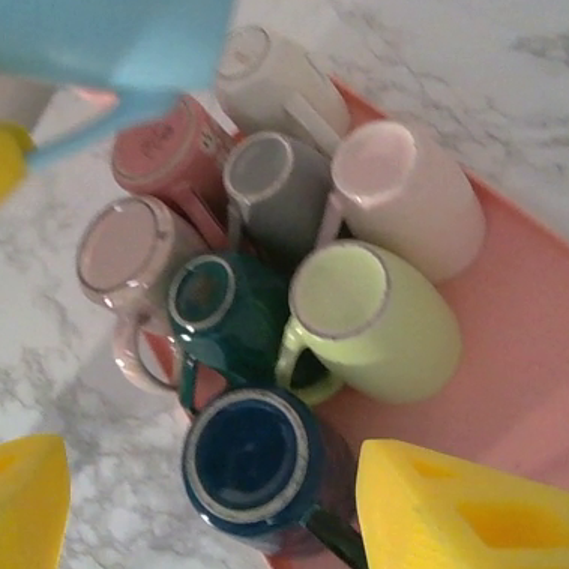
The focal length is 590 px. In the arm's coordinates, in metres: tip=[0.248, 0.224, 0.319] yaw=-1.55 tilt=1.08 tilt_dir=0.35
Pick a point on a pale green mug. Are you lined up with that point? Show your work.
Pale green mug: at (376, 323)
Where the gripper would land if it went straight down: (513, 564)
Error right in the image ≈ -0.025 m
Error up in the image ≈ 0.104 m
Image right, in the arm's axes = (cos(yaw), sin(yaw)) = (cos(-1.55), sin(-1.55)) = (0.021, -1.000)
Image up, in the arm's axes = (-sin(yaw), cos(yaw)) = (1.000, 0.021)
Move = error right × image right + error up × image up = -0.025 × (0.021, -1.000) + 0.104 × (1.000, 0.021) = (0.103, 0.027) m
Target = tip + move = (0.248, 0.224) + (0.103, 0.027) = (0.351, 0.251) m
Distance to move = √(0.103² + 0.027²) = 0.106 m
Lined up (within 0.02 m)? 0.106 ≥ 0.02, so no
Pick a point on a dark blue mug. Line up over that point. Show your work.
Dark blue mug: at (248, 460)
Where the gripper would land if it went straight down: (513, 564)
Error right in the image ≈ -0.109 m
Error up in the image ≈ 0.049 m
Image right, in the arm's axes = (cos(yaw), sin(yaw)) = (cos(-1.55), sin(-1.55)) = (0.021, -1.000)
Image up, in the arm's axes = (-sin(yaw), cos(yaw)) = (1.000, 0.021)
Move = error right × image right + error up × image up = -0.109 × (0.021, -1.000) + 0.049 × (1.000, 0.021) = (0.047, 0.110) m
Target = tip + move = (0.248, 0.224) + (0.047, 0.110) = (0.295, 0.334) m
Distance to move = √(0.047² + 0.110²) = 0.120 m
Lined up already (within 0.02 m)? 0.120 ≥ 0.02, so no
